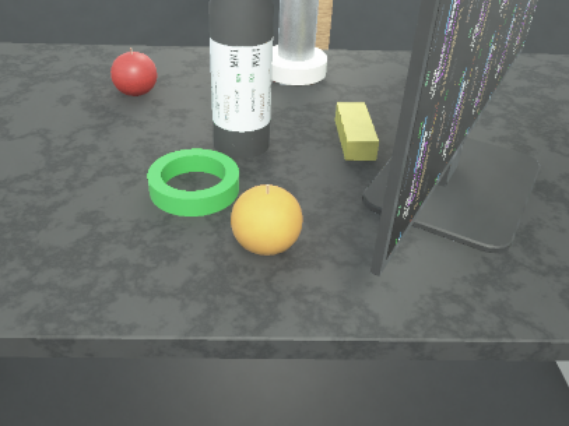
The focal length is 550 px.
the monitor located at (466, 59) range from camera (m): 0.45
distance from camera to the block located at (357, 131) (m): 0.72
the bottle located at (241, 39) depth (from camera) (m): 0.62
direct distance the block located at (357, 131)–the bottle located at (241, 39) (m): 0.20
